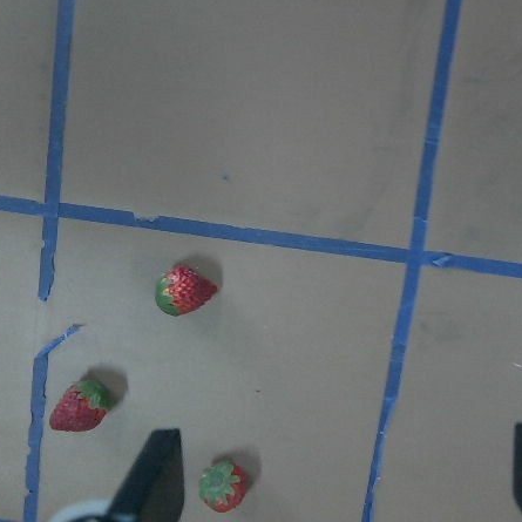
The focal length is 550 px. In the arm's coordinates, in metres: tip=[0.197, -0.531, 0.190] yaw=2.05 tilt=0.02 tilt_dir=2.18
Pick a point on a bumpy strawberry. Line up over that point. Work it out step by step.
Bumpy strawberry: pixel (83, 405)
Spot straight below the gripper: (319, 295)
Error right in the picture: about -0.155 m
Error up in the picture: about -0.064 m
Picture right, in the arm's axes = (cos(yaw), sin(yaw)) = (cos(2.05), sin(2.05)) = (-0.461, 0.887)
Picture up, in the arm's axes = (-sin(yaw), cos(yaw)) = (-0.887, -0.461)
Move = error right * picture right + error up * picture up = -0.155 * (-0.461, 0.887) + (-0.064) * (-0.887, -0.461) = (0.128, -0.108) m
Goal = tip + move = (0.197, -0.531) + (0.128, -0.108) = (0.325, -0.639) m
Length of the move = sqrt(0.128^2 + (-0.108)^2) = 0.167 m
Lined up to begin with (within 0.02 m)? 0.167 >= 0.02, so no
